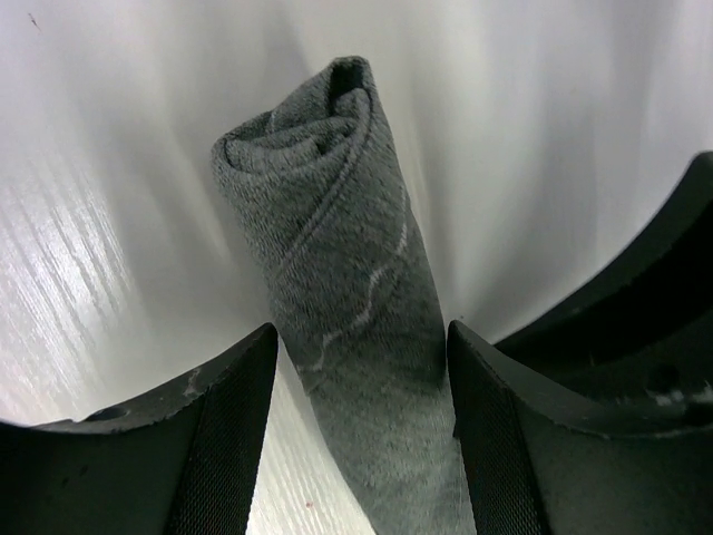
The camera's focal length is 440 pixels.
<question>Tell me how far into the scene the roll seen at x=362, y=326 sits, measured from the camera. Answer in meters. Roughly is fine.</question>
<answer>0.12</answer>
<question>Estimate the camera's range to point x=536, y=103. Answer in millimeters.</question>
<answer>161</answer>
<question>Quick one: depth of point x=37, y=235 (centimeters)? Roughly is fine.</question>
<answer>12</answer>
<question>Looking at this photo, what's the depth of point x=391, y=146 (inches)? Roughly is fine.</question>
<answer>4</answer>
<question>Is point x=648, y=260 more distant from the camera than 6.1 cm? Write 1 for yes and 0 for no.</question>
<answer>1</answer>
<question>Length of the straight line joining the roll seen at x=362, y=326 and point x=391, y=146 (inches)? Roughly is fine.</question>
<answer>2</answer>
